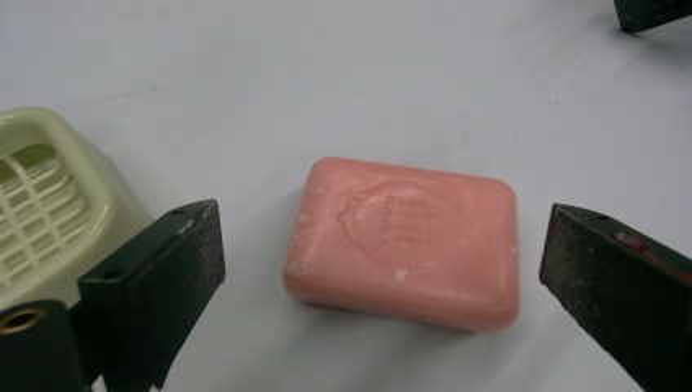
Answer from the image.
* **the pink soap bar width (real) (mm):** 73
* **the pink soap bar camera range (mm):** 115
